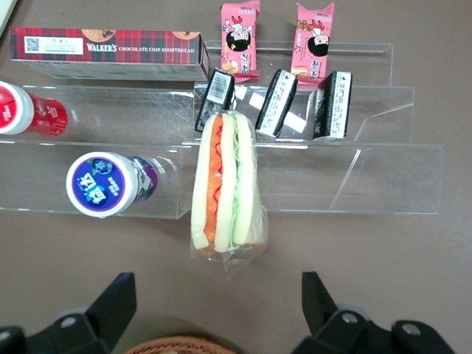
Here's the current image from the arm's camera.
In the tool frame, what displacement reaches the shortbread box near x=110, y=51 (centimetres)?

left by 14.9; up by 18.2; forward by 21.6

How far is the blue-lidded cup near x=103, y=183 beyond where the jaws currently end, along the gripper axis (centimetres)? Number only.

7.9

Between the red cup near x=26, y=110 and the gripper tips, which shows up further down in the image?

The gripper tips.

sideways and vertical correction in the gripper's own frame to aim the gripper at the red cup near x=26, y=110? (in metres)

left by 0.216; up by 0.104

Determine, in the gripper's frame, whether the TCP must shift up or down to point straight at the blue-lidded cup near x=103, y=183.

up

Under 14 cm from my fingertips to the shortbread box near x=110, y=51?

No.

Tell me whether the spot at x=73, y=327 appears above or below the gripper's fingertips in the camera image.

Below.

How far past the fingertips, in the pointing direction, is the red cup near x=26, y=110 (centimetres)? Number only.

15.5

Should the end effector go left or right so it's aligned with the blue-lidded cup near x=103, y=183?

left

